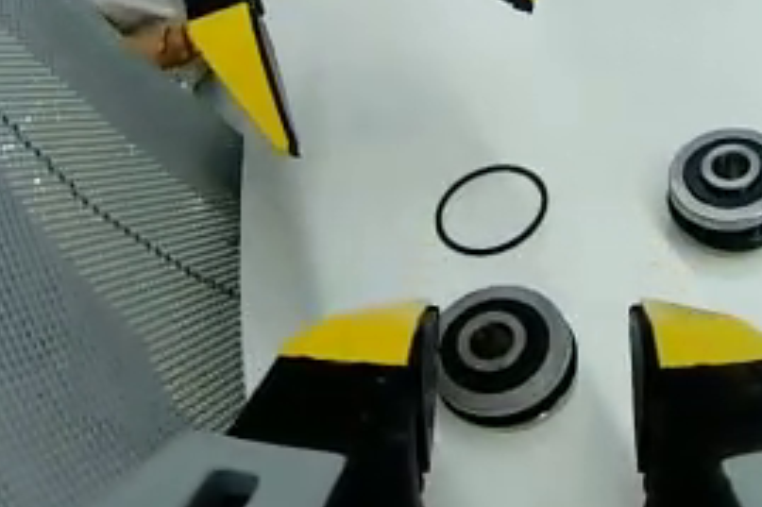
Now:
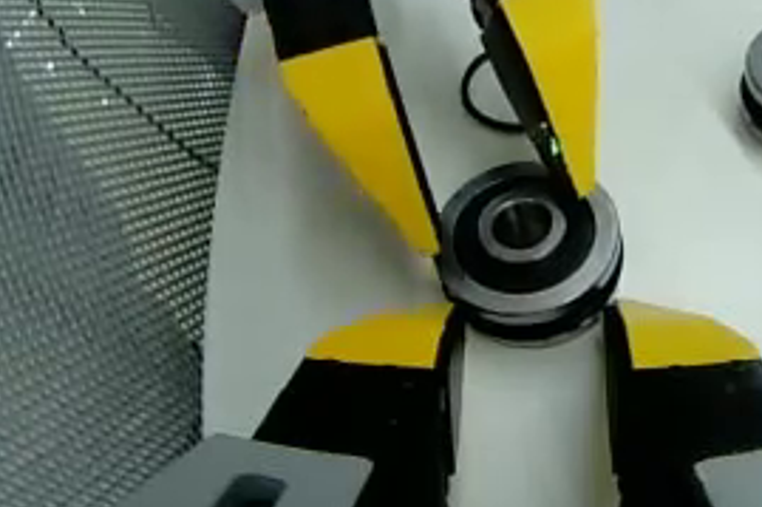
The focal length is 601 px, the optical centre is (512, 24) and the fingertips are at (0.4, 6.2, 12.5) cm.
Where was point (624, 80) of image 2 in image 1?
[569, 198]
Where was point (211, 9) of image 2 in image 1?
[216, 163]
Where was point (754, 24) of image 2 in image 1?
[676, 137]
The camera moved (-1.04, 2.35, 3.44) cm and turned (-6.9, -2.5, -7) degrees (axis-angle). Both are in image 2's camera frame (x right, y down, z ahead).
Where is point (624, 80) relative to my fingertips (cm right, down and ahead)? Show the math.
Match in image 1: (569, 198)
Lens distortion: too large to triangulate
Depth by eye ≈ 18.5 cm
Right of the camera = (x − centre x) × depth ÷ focal length = (624 − 512) × 18.5 ÷ 601 = 3.4 cm
Down from the camera = (y − centre y) × depth ÷ focal length = (80 − 24) × 18.5 ÷ 601 = 1.7 cm
From the fingertips = (right, down, depth) − fingertips = (3.4, 1.7, 18.5) − (0.4, 6.2, 12.5) = (3.0, -4.5, 6.0) cm
Between the fingers? no
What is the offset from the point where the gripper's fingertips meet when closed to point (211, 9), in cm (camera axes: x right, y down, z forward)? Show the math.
Match in image 1: (216, 163)
Lens distortion: too large to triangulate
Depth by eye ≈ 25.5 cm
Right of the camera ≈ -14.1 cm
Down from the camera ≈ -0.7 cm
From the fingertips = (right, down, depth) − fingertips = (-14.1, -0.7, 25.5) − (0.4, 6.2, 12.5) = (-14.5, -6.9, 13.0) cm
Between the fingers? no
